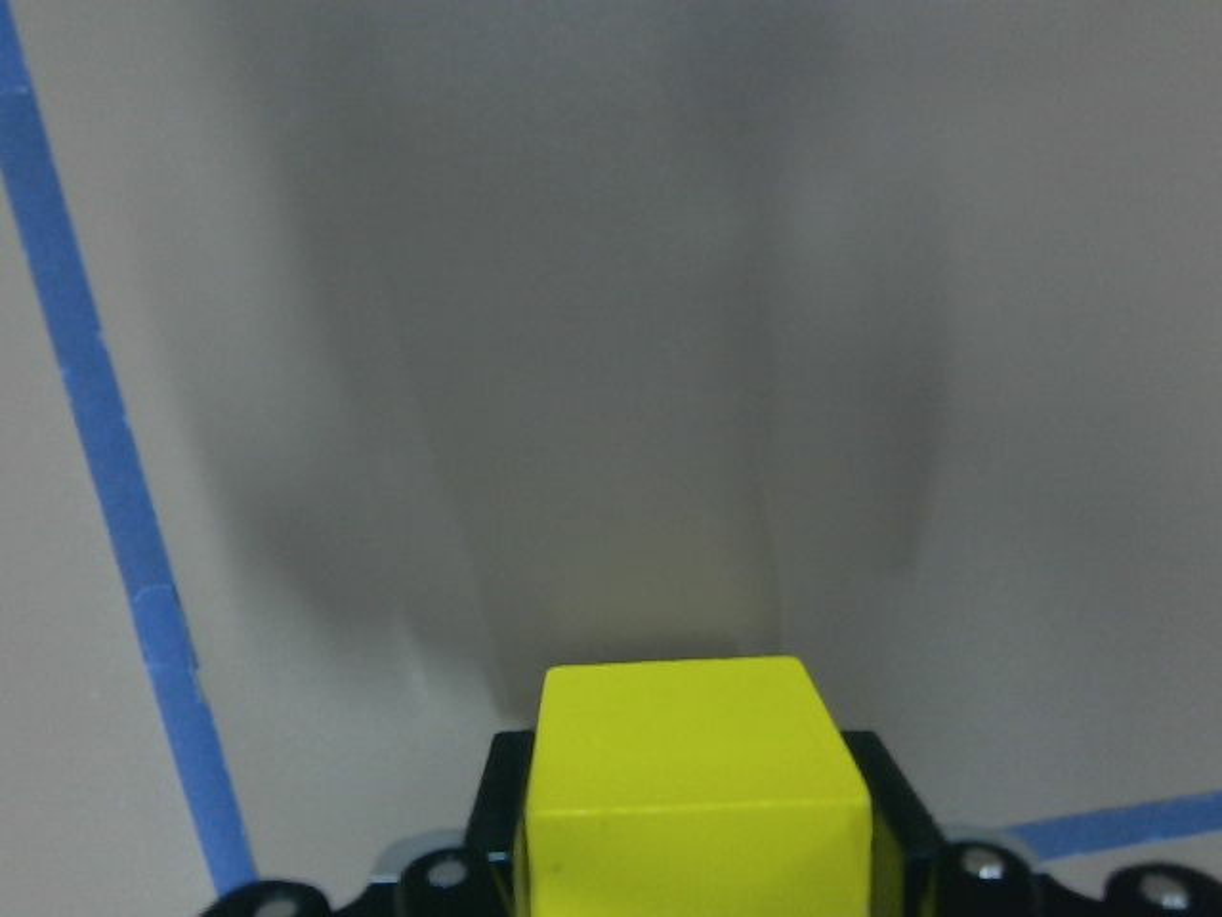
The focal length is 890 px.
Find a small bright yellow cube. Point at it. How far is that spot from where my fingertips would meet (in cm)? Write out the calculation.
Where the fingertips would meet: pixel (684, 779), depth ≈ 16.0 cm
Small bright yellow cube: pixel (697, 791), depth ≈ 12.8 cm
Forward = object depth - fingertip depth = 12.8 - 16.0 = -3.2 cm
Right of the fingertips ≈ -0.1 cm
Down from the fingertips ≈ -1.0 cm
Distance = sqrt(forward^2 + right^2 + down^2) = sqrt((-3.2)^2 + (-0.1)^2 + (-1.0)^2) = 3.4 cm
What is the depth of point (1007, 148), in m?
0.16
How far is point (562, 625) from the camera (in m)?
0.18
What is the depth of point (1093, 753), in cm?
18.6
